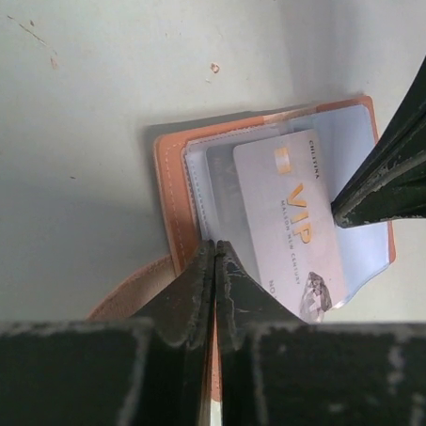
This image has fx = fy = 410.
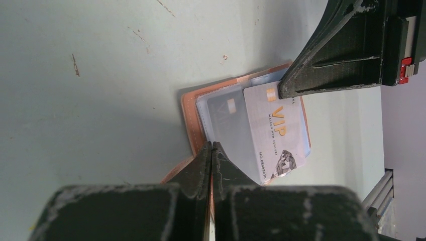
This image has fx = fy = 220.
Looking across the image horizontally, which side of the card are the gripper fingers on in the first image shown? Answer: left
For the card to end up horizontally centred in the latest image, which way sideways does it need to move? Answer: left
